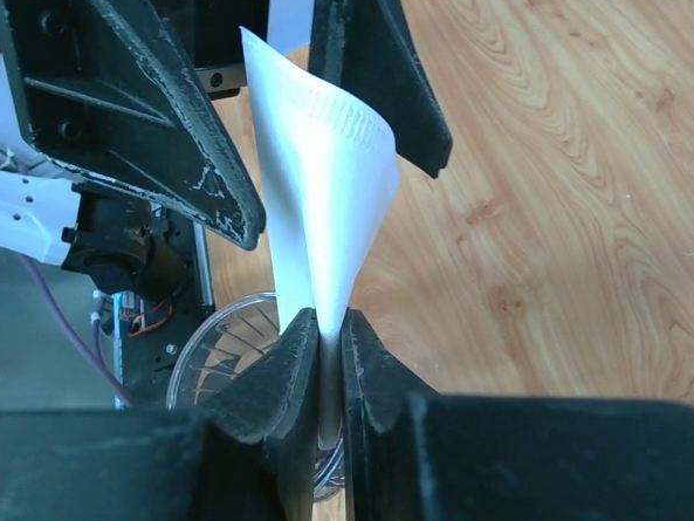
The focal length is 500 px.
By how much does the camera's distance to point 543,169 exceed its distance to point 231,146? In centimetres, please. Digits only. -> 33.5
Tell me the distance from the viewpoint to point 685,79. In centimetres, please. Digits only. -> 44.4
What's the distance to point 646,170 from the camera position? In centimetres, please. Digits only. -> 42.5
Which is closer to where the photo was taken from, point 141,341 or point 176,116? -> point 176,116
